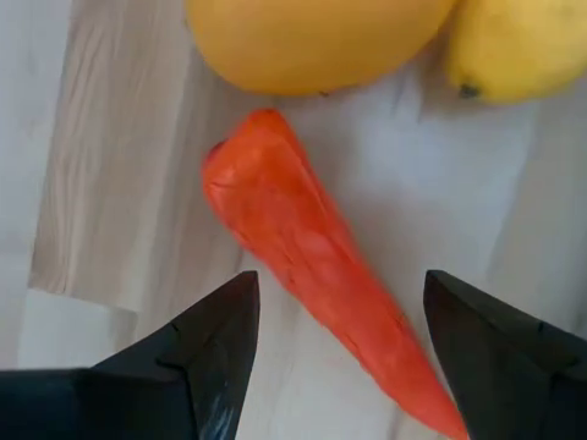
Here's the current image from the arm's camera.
[request] To touch the orange carrot near (313, 275) and then the lemon near (533, 43), should the gripper travel to the left or right?
[reply] right
[request] Which horizontal direction in the image must a gripper holding the orange carrot near (313, 275) go to deliver it to the lemon near (533, 43), left or right?
[reply] right
